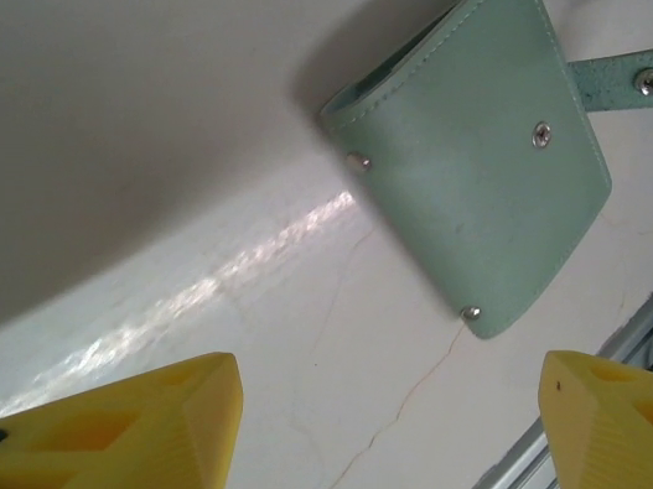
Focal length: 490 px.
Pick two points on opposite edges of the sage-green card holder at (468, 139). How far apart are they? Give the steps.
Real span ≈ 9.2 cm
Edge pixels: (397, 231), (606, 58)
Apparent span = sqrt((606 - 397)^2 + (231 - 58)^2) = 271 px
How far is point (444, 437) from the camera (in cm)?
20.1
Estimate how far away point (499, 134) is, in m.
0.15
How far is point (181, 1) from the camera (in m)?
0.11
